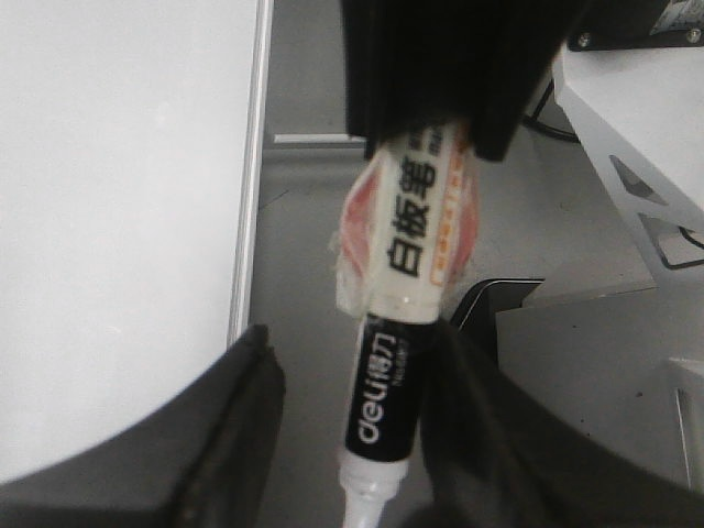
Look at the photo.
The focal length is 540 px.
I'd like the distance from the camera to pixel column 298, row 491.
100.2cm
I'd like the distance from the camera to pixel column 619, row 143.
47.0cm
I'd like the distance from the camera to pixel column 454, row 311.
108.3cm
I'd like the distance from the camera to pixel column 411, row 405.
10.8cm
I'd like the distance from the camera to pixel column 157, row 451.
6.9cm
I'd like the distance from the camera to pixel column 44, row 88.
31.5cm
